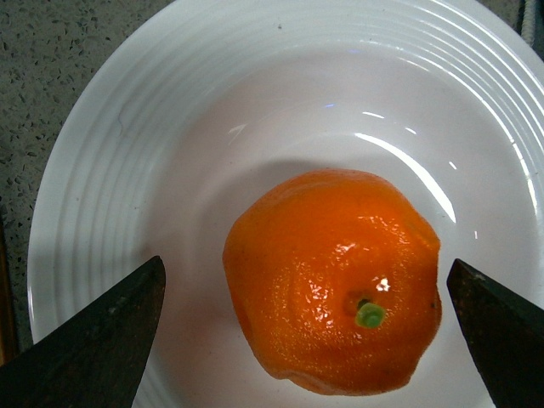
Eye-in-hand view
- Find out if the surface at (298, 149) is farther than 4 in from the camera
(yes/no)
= yes
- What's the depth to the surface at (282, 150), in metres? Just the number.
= 0.14
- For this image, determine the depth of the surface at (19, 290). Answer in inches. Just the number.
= 5
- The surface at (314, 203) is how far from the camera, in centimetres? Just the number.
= 10
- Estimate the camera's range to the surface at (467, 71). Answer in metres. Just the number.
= 0.14
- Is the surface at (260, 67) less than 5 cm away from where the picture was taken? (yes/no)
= no
